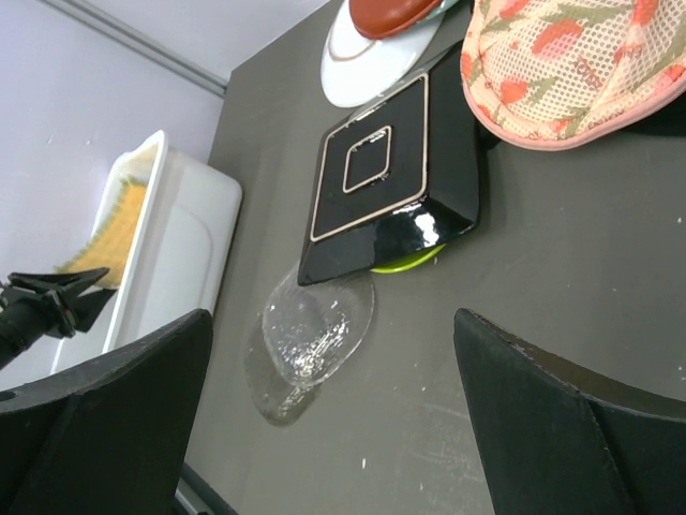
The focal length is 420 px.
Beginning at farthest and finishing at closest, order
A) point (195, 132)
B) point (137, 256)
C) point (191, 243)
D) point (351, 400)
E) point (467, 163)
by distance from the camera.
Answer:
1. point (195, 132)
2. point (191, 243)
3. point (137, 256)
4. point (351, 400)
5. point (467, 163)

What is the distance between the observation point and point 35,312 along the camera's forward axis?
55.8cm

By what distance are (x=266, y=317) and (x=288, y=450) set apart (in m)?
0.162

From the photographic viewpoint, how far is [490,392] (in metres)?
0.114

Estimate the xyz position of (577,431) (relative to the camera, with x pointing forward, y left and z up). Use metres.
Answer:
(0.072, -0.041, -0.030)

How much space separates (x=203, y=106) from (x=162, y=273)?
489 millimetres

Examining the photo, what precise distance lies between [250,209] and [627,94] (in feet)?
1.657

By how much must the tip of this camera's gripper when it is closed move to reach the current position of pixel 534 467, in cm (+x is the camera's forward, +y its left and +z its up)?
(-6.1, -4.4, -2.4)

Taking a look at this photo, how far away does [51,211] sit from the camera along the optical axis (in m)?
0.731

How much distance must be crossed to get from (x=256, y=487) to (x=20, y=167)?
25.62 inches

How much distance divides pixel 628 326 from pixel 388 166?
0.722 feet

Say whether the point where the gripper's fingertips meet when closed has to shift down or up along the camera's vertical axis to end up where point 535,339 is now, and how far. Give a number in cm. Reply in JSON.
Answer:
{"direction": "down", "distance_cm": 3.3}

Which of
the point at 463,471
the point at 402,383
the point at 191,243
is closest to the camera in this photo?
the point at 463,471

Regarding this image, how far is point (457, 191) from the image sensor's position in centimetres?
31.9

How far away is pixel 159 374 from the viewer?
10.4 cm

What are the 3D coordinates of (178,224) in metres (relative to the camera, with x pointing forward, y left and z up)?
(0.574, 0.225, 0.050)

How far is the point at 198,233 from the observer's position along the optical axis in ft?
1.965

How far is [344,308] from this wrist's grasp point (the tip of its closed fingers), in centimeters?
28.1

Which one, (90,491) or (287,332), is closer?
(90,491)

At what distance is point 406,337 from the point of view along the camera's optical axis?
363 mm

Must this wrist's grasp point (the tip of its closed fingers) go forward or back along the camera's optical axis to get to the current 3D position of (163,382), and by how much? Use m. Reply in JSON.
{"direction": "back", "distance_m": 0.042}

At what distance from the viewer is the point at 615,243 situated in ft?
0.855

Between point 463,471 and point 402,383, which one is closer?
point 463,471

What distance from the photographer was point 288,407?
1.494 ft

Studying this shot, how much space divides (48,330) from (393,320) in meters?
0.498

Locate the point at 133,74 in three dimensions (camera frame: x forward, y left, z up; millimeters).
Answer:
(808, 407, 362)
